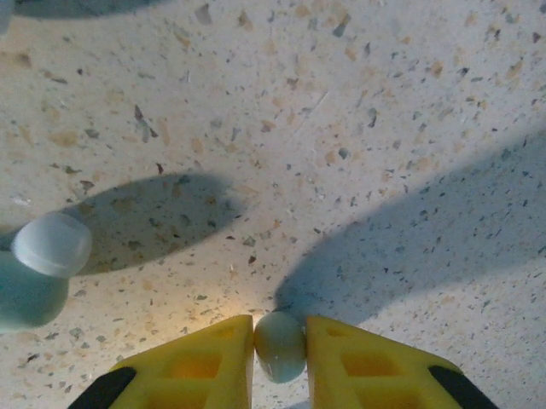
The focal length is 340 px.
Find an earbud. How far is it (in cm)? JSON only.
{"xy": [280, 349], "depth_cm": 8.8}
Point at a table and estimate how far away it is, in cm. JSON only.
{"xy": [358, 128], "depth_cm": 7.9}
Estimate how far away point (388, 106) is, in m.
0.080
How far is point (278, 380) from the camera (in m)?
0.092
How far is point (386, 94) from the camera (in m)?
0.078
